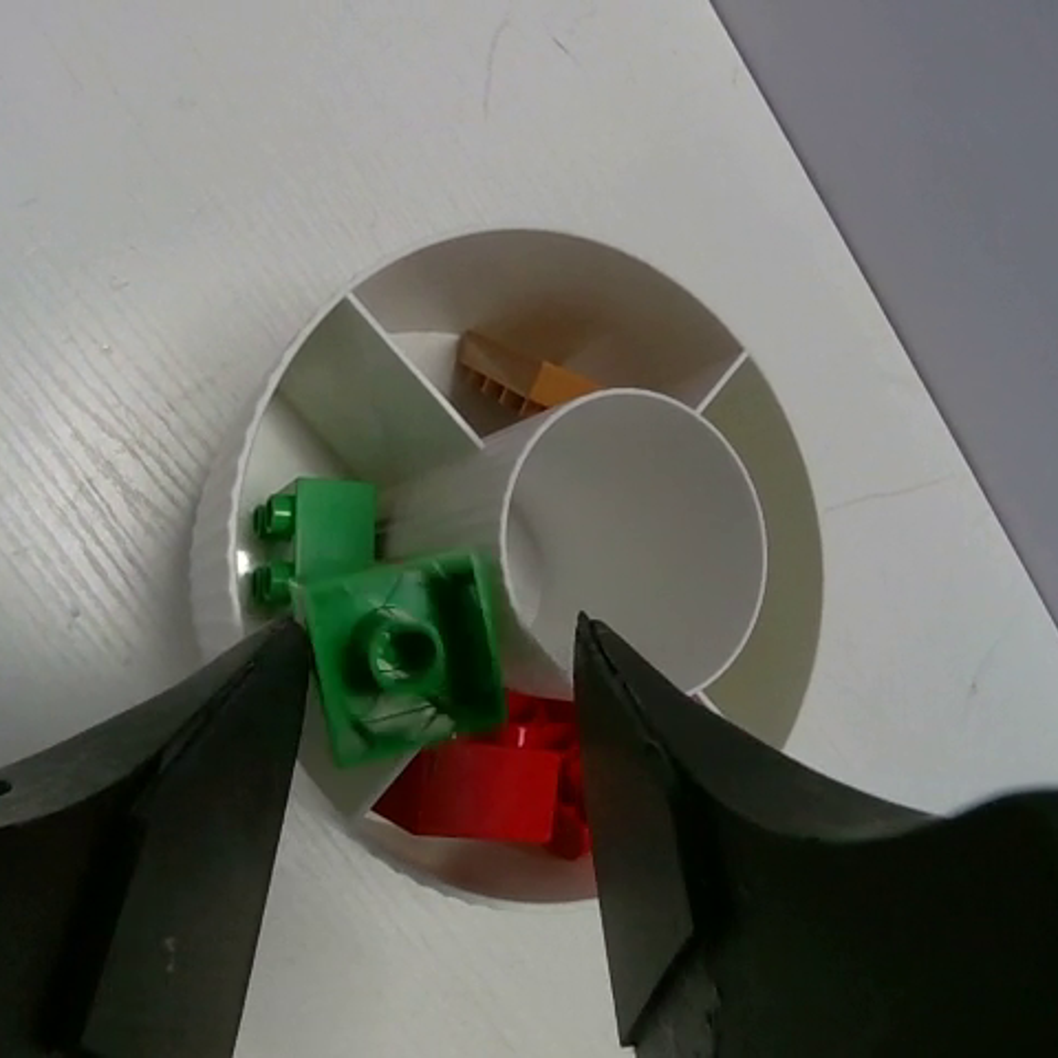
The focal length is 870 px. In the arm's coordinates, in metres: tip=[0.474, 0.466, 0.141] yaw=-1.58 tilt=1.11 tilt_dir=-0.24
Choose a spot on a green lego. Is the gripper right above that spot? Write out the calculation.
Green lego: at (397, 640)
Spot straight below the gripper: (438, 638)
Gap right in the image ≈ -0.012 m
Gap up in the image ≈ -0.001 m
Image right, in the arm's axes = (cos(yaw), sin(yaw)) = (cos(-1.58), sin(-1.58)) = (-0.009, -1.000)
Image up, in the arm's axes = (-sin(yaw), cos(yaw)) = (1.000, -0.009)
Move = gap right × image right + gap up × image up = -0.012 × (-0.009, -1.000) + (-0.001) × (1.000, -0.009) = (-0.001, 0.012) m
New position = tip + move = (0.474, 0.466) + (-0.001, 0.012) = (0.473, 0.478) m
Length of the move = √((-0.001)² + 0.012²) = 0.012 m
Lined up (within 0.02 m)? 0.012 < 0.02, so yes
